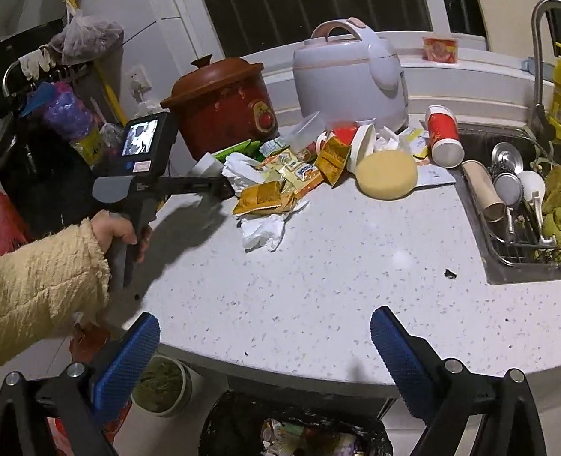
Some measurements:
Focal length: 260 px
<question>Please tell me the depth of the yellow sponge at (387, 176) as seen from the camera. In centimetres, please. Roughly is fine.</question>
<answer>33 cm</answer>
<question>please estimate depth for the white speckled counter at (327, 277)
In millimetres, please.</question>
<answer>259 mm</answer>
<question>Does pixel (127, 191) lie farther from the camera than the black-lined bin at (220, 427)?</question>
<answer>No</answer>
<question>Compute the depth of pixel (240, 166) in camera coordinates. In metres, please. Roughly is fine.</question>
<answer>0.39 m</answer>
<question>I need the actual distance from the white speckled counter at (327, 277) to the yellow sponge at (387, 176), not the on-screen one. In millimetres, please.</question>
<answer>165 mm</answer>
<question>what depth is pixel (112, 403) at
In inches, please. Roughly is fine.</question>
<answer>2 in</answer>
